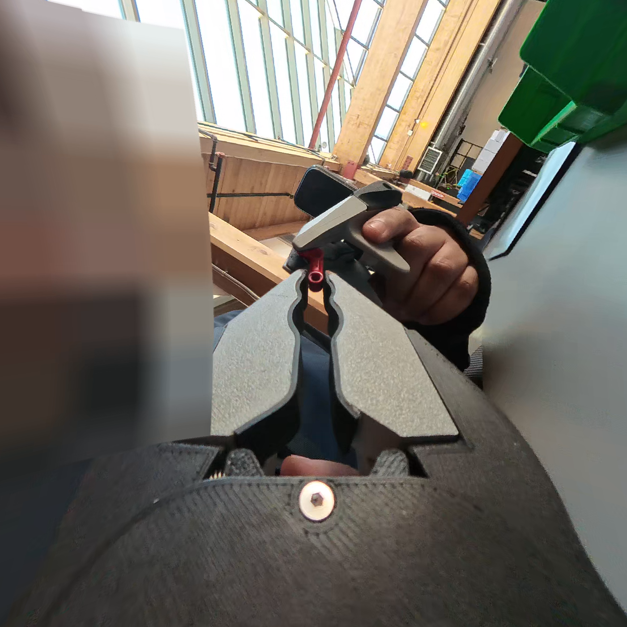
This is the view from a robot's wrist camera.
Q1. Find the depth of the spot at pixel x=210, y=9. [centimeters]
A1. Estimated at 370.9 centimeters.

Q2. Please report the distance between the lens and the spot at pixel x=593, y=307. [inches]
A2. 5.6 inches.

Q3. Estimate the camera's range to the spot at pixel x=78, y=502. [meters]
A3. 0.055 meters.

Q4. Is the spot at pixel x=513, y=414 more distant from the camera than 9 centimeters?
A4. yep

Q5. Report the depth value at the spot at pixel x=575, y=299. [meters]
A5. I'd estimate 0.161 meters.

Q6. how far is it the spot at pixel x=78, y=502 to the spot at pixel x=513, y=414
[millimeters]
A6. approx 179 millimeters

